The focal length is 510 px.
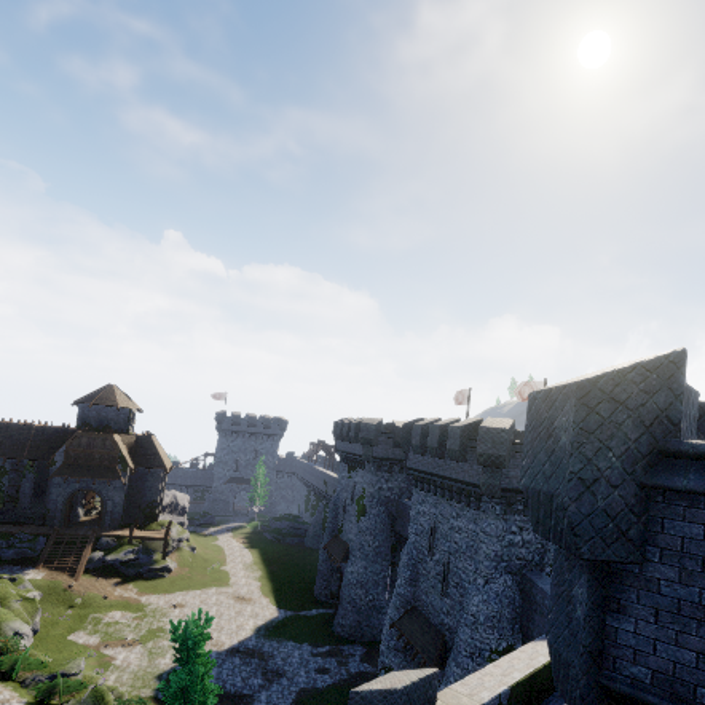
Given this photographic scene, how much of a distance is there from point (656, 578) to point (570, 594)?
3.14 feet

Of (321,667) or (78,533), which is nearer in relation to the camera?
(321,667)

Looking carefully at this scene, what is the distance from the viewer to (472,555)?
22.9 meters

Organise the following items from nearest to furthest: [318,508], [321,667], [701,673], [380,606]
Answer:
[701,673]
[321,667]
[380,606]
[318,508]

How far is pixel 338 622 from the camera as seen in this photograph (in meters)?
39.3

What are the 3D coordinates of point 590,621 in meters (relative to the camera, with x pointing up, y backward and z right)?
(-2.84, -4.82, 2.51)

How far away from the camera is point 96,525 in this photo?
55864 millimetres

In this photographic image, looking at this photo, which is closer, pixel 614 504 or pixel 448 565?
pixel 614 504

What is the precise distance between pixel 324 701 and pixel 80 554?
2817 cm

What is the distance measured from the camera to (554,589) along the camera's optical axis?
5581 millimetres

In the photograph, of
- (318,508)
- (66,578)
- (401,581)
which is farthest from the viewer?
(318,508)

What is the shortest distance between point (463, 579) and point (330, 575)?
86.2 feet

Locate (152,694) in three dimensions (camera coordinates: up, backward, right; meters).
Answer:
(-18.99, -27.40, -10.93)

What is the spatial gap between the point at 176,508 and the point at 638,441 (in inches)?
2523

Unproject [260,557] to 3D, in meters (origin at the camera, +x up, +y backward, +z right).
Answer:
(-24.71, -59.62, -10.66)

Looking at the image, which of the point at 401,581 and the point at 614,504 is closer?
the point at 614,504

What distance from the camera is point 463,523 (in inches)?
956

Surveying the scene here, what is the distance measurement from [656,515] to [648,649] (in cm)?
133

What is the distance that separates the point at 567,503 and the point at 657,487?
0.93 m

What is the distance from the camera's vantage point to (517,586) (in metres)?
22.0

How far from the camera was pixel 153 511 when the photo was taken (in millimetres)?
54148

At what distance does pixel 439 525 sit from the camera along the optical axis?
26831 millimetres

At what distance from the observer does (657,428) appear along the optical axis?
490cm
